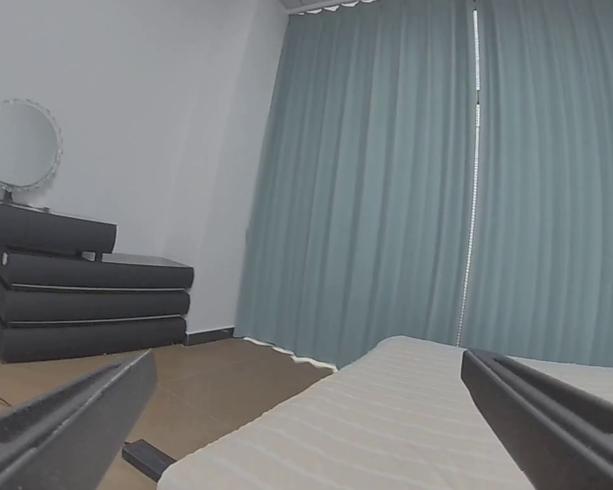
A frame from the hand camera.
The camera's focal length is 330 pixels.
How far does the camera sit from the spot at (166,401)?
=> Close to 1.448 metres.
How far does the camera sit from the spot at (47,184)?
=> Close to 1.594 metres.
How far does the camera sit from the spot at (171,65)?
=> Close to 2.150 metres.
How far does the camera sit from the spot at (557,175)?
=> Close to 1.639 metres.
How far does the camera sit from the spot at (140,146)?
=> Close to 2.091 metres.
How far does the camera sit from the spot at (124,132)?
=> Close to 1.960 metres.
